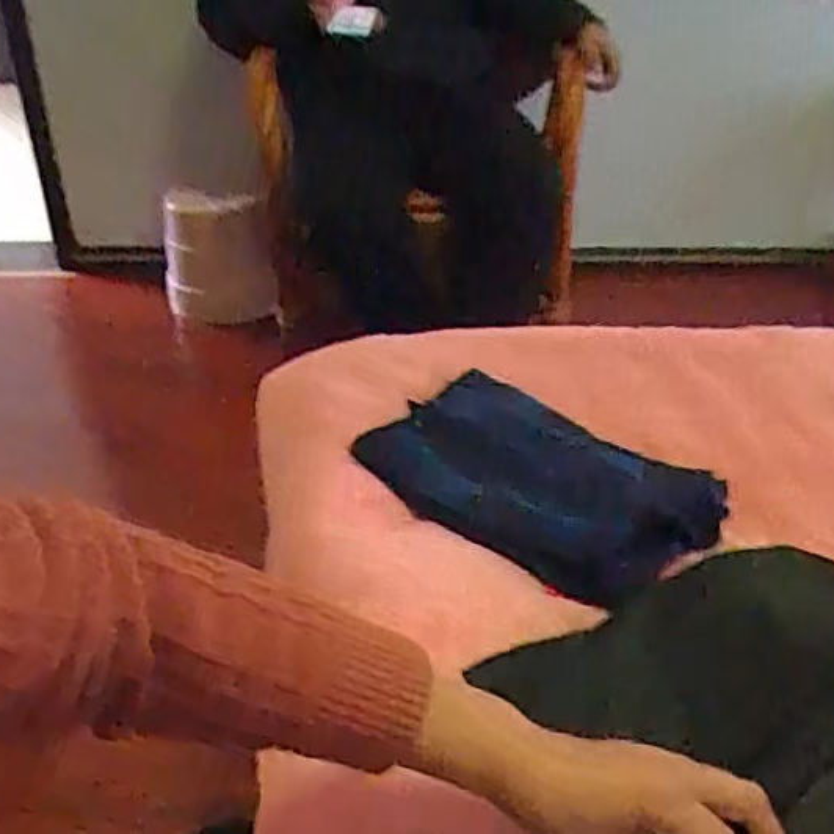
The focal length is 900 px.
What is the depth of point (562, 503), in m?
0.729
